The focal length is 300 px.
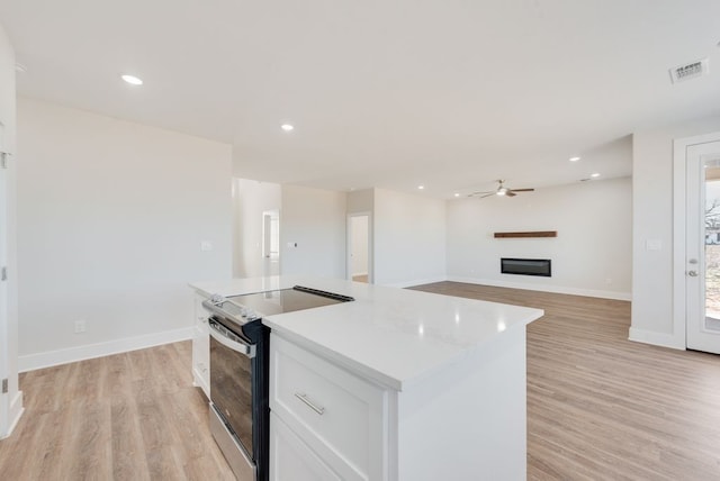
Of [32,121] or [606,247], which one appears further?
[606,247]

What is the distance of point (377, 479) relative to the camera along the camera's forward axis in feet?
2.75

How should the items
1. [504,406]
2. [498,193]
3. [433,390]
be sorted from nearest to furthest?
[433,390]
[504,406]
[498,193]

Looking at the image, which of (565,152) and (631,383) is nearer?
(631,383)

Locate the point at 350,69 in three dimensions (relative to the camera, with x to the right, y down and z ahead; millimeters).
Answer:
(-71, -1282, 2268)

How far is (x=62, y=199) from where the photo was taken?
292 cm

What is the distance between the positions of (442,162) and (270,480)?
15.0 ft

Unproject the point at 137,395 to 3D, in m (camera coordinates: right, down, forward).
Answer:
(-1.74, 1.21, 2.38)

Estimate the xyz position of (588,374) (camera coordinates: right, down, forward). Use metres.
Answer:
(2.07, 1.21, 2.74)

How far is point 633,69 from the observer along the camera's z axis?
225 cm

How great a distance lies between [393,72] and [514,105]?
1.31m

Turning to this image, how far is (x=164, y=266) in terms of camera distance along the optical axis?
349 centimetres

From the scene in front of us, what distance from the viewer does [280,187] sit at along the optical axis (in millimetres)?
6883

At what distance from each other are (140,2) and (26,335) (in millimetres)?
3089

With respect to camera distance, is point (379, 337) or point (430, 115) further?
point (430, 115)

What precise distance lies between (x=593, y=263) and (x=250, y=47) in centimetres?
747

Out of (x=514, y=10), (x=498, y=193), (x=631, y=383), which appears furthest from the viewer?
(x=498, y=193)

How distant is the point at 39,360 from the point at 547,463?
13.7 feet

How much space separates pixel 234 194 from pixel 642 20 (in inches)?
371

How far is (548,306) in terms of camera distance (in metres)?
5.62

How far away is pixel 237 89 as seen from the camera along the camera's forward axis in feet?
8.40

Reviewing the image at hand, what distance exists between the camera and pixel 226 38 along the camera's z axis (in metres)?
1.93

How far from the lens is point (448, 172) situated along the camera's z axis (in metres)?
5.59
